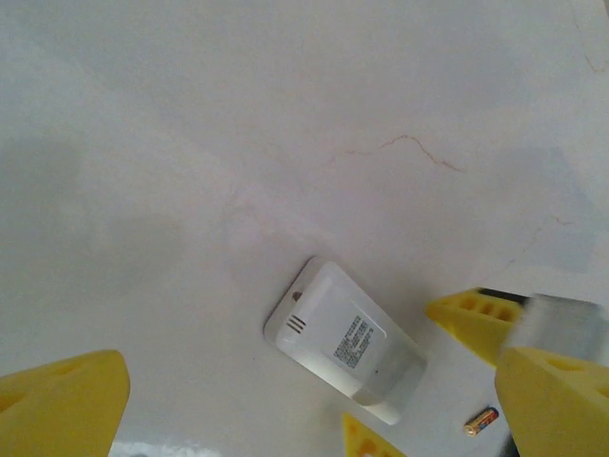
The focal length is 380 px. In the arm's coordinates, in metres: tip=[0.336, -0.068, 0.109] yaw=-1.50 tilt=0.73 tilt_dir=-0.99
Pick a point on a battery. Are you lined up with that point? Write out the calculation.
Battery: at (489, 414)
Spot straight below the gripper: (184, 289)
Gap right in the image: about 0.268 m
Gap up in the image: about -0.167 m
Image right, in the arm's axes = (cos(yaw), sin(yaw)) = (cos(-1.50), sin(-1.50)) = (0.071, -0.997)
Image up, in the arm's axes = (-sin(yaw), cos(yaw)) = (0.997, 0.071)
Move = gap right * image right + gap up * image up = 0.268 * (0.071, -0.997) + (-0.167) * (0.997, 0.071) = (-0.147, -0.279) m
Target = tip + move = (0.336, -0.068) + (-0.147, -0.279) = (0.189, -0.347) m
Distance to move = sqrt((-0.147)^2 + (-0.279)^2) = 0.315 m
Lined up (within 0.02 m)? 0.315 >= 0.02, so no
